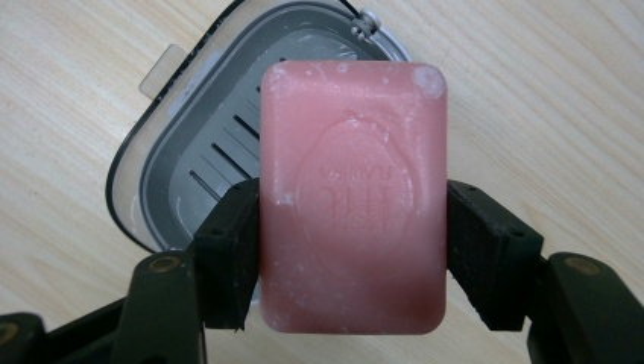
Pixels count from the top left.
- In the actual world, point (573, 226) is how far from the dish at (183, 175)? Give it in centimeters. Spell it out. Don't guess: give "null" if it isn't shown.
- Twenty-one centimetres.
